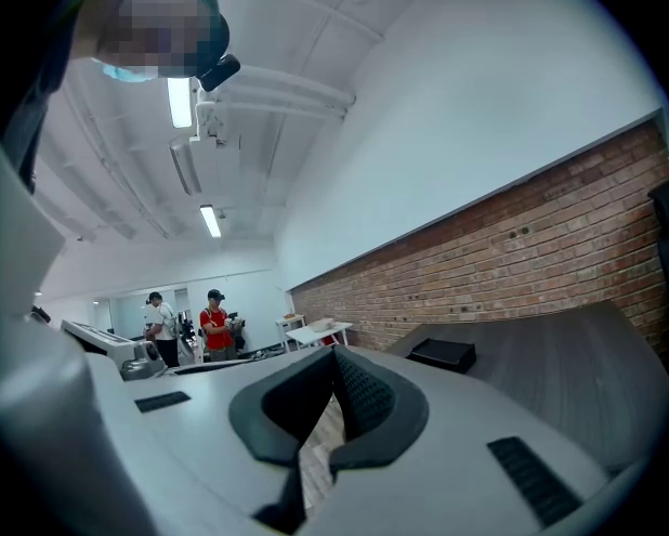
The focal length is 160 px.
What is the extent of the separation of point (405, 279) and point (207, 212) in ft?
10.02

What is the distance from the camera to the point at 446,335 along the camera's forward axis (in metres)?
0.80

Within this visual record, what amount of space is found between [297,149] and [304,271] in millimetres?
1877

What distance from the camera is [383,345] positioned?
153.0cm

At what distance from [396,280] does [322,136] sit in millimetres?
1908

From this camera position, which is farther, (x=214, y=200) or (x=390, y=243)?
(x=214, y=200)

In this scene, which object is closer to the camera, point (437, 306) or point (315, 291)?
point (437, 306)

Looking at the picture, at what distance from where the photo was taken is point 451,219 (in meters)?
0.85

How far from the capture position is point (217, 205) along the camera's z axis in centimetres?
257.8

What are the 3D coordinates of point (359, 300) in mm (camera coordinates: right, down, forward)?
(282, 362, 1780)

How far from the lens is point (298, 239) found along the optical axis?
9.117 feet

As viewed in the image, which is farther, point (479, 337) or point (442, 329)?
point (442, 329)

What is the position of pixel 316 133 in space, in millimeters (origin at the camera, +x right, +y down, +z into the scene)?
(-240, -1770, 1772)

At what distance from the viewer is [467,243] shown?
797 millimetres

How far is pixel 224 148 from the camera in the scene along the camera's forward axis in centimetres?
126.4

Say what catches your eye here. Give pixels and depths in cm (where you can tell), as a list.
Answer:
- table (553, 368)
- container (446, 354): 52.8 cm

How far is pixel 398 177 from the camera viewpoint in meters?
0.97

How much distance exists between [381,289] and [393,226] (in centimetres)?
62.0
